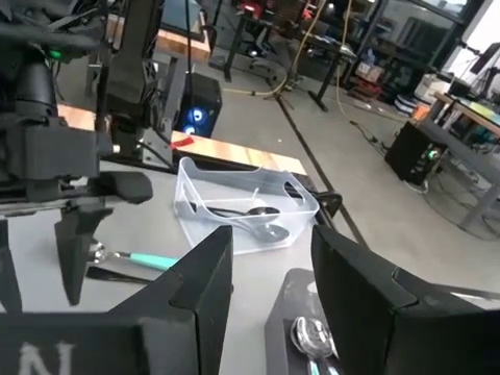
Operator: What is the fingertip distance to the teal-green handle at 158,261, in inches? Just the number.
Robot: 13.3
